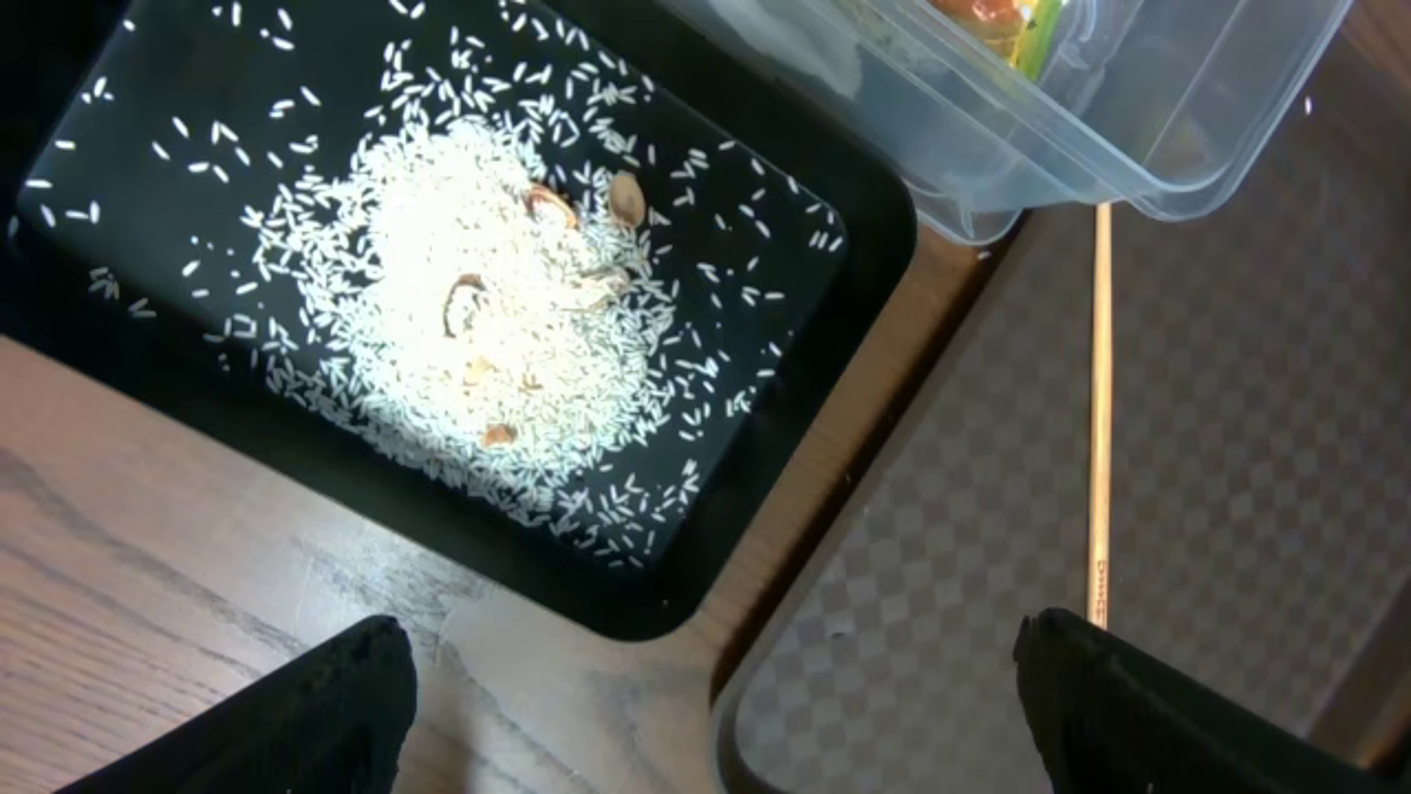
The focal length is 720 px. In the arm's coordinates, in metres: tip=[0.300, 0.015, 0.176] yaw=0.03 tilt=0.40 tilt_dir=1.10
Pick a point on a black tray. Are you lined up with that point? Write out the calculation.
Black tray: pixel (633, 607)
Going straight down, the gripper lands at: (610, 437)
Offset right in the picture ≈ 0.007 m
Offset up in the picture ≈ -0.061 m
Picture right, in the arm's axes = (cos(yaw), sin(yaw)) = (cos(0.03), sin(0.03)) = (1.000, 0.030)
Picture up, in the arm's axes = (-sin(yaw), cos(yaw)) = (-0.030, 1.000)
Move = offset right · picture right + offset up · picture up = 0.007 · (1.000, 0.030) + (-0.061) · (-0.030, 1.000) = (0.009, -0.061) m
Target = tip + move = (0.300, 0.015) + (0.009, -0.061) = (0.309, -0.046) m
Length of the move = √(0.009² + (-0.061)²) = 0.062 m
Lined up (within 0.02 m)? 0.062 ≥ 0.02, so no
